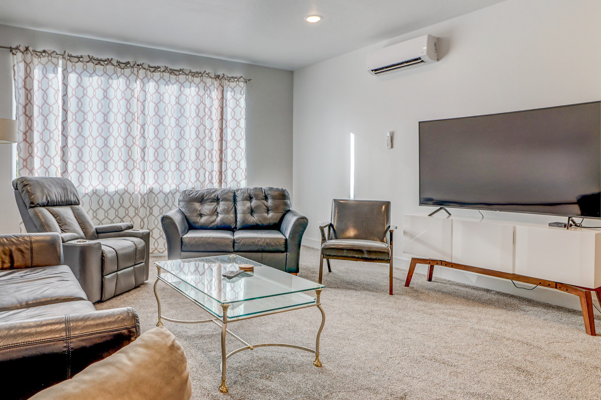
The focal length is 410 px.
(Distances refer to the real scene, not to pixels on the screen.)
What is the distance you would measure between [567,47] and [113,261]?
401 centimetres

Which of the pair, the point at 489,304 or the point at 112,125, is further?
the point at 112,125

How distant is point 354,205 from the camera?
14.7 ft

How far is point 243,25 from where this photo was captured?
420 centimetres

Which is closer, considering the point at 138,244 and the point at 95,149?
the point at 138,244

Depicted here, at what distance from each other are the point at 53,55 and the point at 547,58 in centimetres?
472

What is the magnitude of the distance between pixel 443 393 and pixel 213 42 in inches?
165

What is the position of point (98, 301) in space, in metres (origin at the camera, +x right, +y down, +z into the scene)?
(-1.61, 0.81, 3.08)

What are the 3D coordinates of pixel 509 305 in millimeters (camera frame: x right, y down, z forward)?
(1648, 850, 3610)

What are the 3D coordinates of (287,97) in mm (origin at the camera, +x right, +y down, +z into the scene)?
(-230, -1564, 6201)

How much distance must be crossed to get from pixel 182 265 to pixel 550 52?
3415 mm

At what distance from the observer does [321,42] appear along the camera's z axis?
492 cm

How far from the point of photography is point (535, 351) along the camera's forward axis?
2.70m

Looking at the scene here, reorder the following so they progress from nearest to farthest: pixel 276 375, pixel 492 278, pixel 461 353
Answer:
pixel 276 375, pixel 461 353, pixel 492 278

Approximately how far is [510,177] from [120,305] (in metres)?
3.27

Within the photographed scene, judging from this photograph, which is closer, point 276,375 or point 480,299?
point 276,375

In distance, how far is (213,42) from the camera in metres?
4.74

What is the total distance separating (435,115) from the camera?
4430mm

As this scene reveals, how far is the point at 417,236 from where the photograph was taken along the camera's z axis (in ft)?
13.1

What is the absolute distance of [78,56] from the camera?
168 inches

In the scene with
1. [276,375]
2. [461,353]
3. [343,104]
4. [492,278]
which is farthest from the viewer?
[343,104]

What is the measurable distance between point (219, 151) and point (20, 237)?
3209 millimetres

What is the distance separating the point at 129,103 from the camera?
465 centimetres
